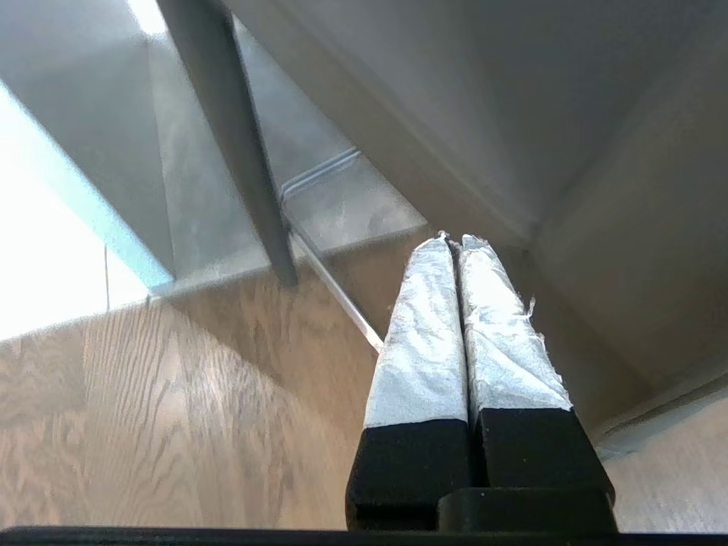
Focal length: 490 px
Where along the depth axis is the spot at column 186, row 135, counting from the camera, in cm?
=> About 93.4 cm.
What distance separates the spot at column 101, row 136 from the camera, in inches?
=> About 25.6 in.
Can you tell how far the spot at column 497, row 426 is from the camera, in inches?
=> About 3.1 in.
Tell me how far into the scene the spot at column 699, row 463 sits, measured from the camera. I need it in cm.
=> About 64.4 cm.
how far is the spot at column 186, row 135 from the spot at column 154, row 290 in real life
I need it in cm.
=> About 31.7 cm.
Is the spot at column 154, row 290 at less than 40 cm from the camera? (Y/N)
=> N.
